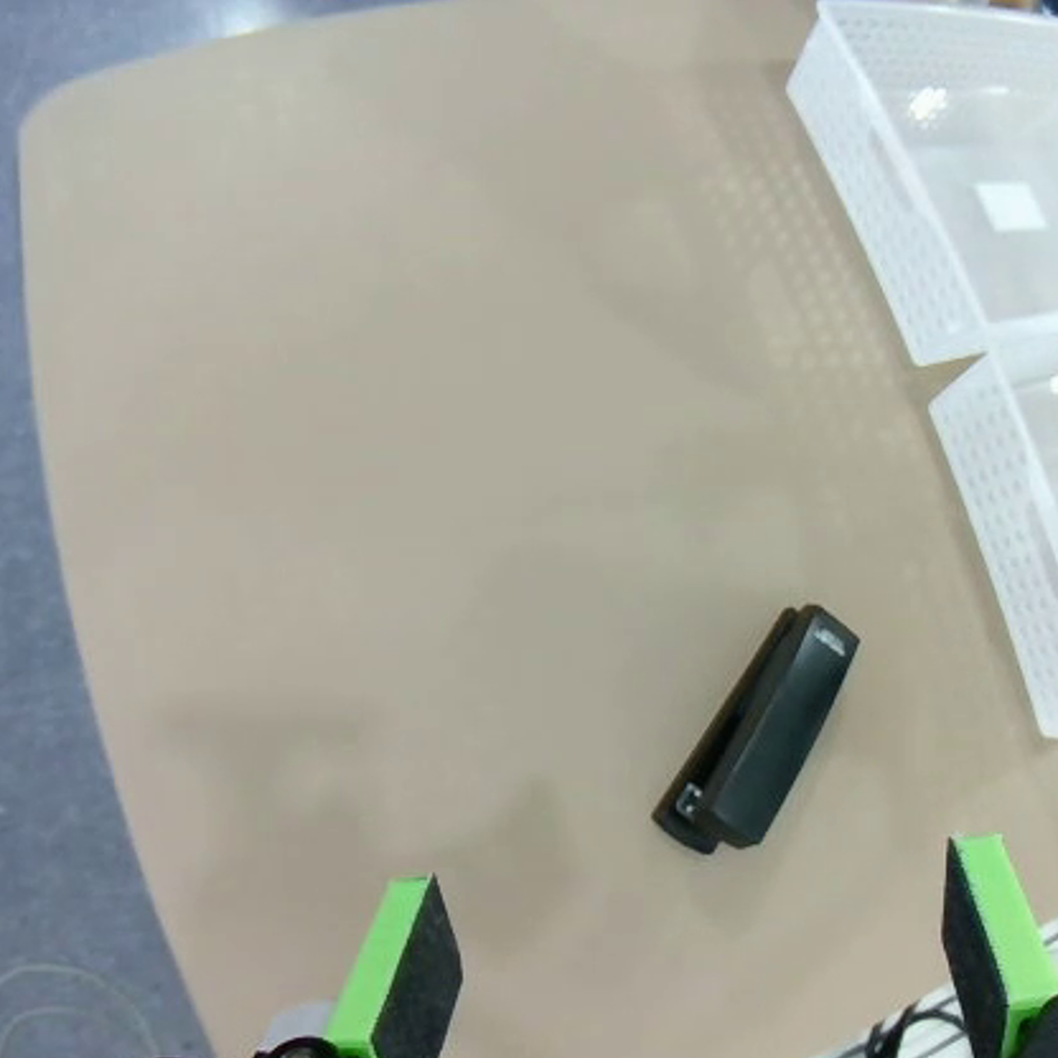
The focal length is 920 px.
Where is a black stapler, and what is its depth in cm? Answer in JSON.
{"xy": [736, 779], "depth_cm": 36.9}
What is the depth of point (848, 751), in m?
0.435
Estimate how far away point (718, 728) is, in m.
0.409
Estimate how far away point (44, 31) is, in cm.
124.9
